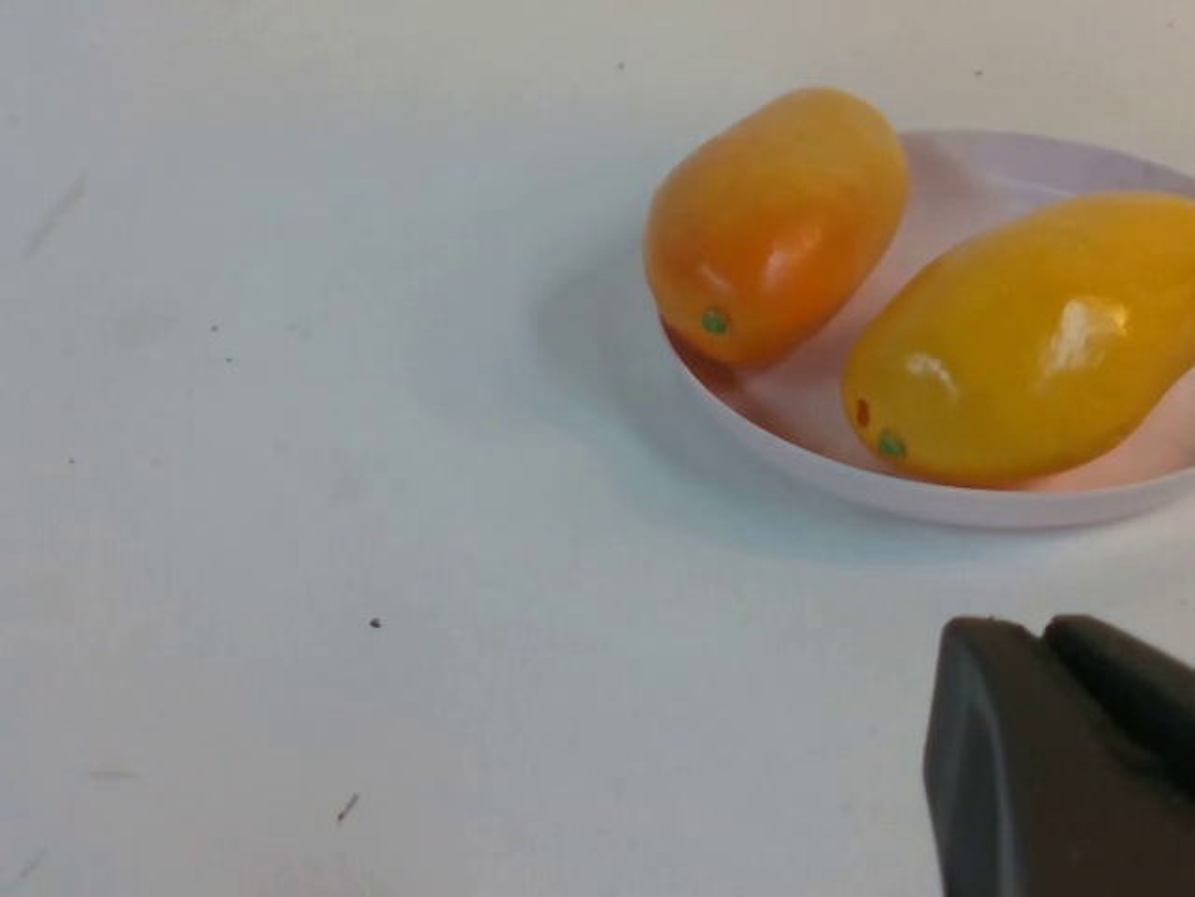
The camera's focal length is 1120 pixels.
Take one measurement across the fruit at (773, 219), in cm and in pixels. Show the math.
Physical size ≈ 6.2 cm
Endpoints: (700, 146), (848, 294)
Size in pixels = √((848 − 700)² + (294 − 146)²) = 209 px
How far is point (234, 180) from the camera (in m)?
0.477
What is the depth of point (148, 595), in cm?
30.0
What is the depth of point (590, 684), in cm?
26.2
